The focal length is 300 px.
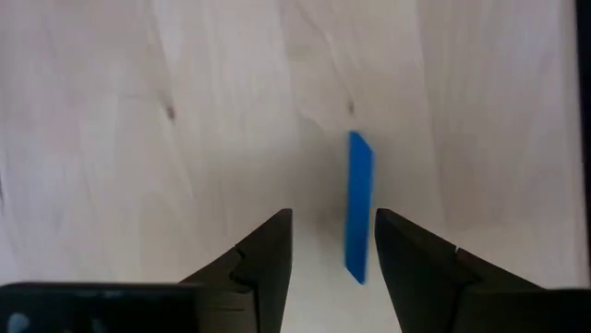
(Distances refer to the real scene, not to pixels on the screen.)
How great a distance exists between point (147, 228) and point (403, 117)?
0.361 ft

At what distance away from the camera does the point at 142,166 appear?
0.119 m

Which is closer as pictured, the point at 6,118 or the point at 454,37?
the point at 454,37

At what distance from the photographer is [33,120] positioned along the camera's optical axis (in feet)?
0.398

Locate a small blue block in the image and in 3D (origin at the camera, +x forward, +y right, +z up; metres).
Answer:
(359, 205), at (0.112, 0.023, -0.013)

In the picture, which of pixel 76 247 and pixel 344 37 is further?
pixel 76 247

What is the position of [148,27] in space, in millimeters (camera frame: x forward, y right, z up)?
(110, -56, 53)

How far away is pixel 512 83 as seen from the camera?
0.329 feet

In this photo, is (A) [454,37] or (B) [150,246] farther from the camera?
(B) [150,246]

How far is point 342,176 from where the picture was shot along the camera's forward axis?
0.366 feet

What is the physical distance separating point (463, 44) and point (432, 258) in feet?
0.245

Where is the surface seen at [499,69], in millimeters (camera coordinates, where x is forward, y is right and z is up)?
(100, 68, 34)

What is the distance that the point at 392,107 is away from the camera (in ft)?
0.346

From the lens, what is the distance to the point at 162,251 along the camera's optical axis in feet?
0.408

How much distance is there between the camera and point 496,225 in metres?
0.108

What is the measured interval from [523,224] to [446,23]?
7.6 centimetres

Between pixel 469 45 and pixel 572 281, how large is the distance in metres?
0.094

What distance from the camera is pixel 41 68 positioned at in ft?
0.385
